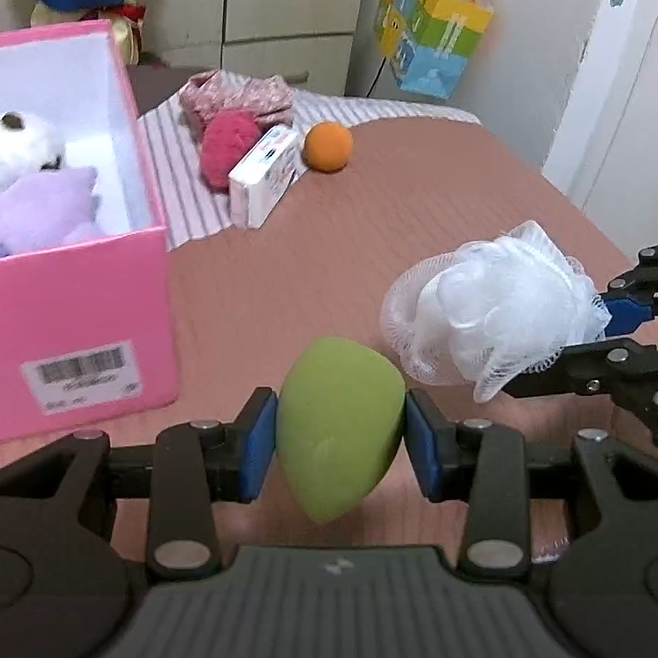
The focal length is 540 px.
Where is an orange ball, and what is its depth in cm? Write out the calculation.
Position in the image: (328, 146)
Endpoints: (323, 173), (332, 121)
Size in the image = sqrt((332 - 323)^2 + (173 - 121)^2) = 53 px
Actual size ≈ 4.3 cm
Distance from the camera = focal length * actual size / size in the image = 540 * 4.3 / 53 = 43.8 cm
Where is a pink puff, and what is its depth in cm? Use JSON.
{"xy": [225, 152], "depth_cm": 37.0}
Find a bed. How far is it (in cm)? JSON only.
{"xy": [401, 221], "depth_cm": 40.1}
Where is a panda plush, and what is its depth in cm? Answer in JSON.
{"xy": [3, 156], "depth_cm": 29.6}
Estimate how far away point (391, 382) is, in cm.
14.9
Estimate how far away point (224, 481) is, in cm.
10.2
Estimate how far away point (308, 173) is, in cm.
43.2
